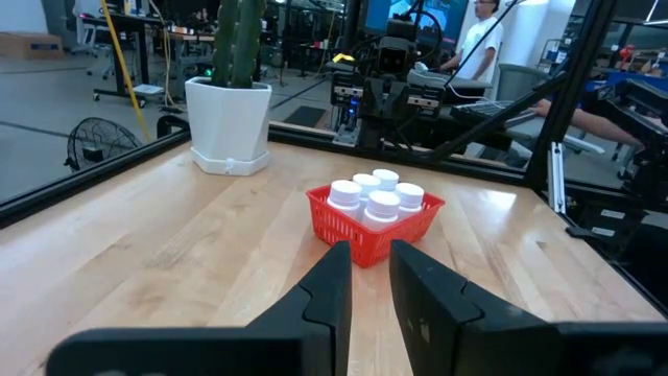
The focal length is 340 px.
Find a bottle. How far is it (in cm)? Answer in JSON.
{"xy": [381, 212], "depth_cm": 37.8}
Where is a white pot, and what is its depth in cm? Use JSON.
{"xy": [228, 111], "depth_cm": 51.0}
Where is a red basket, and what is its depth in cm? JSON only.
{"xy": [337, 228], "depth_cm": 38.5}
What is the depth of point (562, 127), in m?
0.667
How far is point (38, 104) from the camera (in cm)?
344.1
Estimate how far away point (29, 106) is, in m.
3.367
